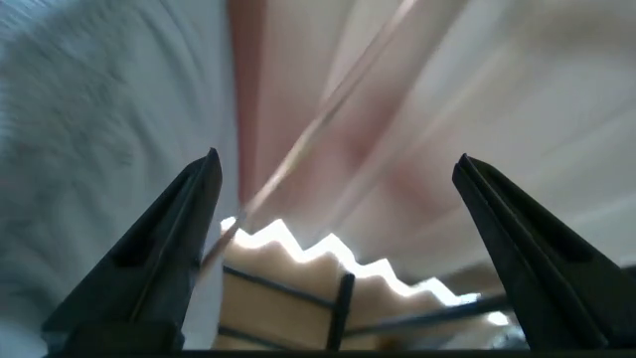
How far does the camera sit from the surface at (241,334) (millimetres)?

900 millimetres or so.

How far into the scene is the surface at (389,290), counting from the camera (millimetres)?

1048 millimetres.

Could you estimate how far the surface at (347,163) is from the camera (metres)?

0.586 metres.

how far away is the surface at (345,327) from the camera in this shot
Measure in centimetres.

Around 97.3 centimetres.

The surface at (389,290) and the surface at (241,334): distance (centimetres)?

Just about 47.6 centimetres.

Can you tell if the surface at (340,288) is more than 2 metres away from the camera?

No.

